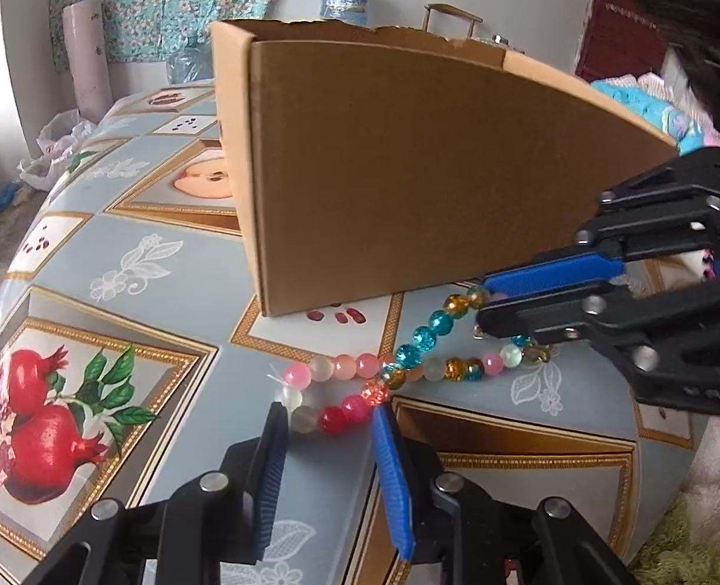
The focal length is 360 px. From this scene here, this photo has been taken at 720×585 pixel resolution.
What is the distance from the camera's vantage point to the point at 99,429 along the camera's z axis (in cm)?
10.6

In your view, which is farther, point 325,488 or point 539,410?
point 539,410

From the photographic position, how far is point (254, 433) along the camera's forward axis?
0.391 ft

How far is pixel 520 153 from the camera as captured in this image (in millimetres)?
134

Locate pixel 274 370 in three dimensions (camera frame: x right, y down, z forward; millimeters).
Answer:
(-34, 31, 139)

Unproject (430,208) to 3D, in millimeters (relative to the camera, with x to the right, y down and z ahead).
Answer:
(29, -34, 142)

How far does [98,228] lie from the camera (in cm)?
18.7

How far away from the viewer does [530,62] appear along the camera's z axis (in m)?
0.287

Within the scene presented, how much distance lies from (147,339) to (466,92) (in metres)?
0.160

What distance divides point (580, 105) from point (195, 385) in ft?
0.654

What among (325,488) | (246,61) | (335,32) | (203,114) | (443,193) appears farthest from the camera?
(203,114)

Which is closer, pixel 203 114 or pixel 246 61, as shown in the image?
pixel 246 61

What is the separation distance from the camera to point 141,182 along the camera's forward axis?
230mm

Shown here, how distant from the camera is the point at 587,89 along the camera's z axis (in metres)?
0.242

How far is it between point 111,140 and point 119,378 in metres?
0.305

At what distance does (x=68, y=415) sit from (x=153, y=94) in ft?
1.688

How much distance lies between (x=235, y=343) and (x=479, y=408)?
0.347 ft

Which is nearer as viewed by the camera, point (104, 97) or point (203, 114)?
point (203, 114)

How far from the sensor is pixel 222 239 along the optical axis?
19.2 centimetres

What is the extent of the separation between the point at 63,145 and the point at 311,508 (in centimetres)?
164.9

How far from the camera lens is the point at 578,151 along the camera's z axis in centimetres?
14.1

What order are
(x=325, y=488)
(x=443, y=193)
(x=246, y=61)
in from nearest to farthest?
(x=246, y=61)
(x=325, y=488)
(x=443, y=193)

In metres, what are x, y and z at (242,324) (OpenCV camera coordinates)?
(-0.051, 0.013, 0.153)
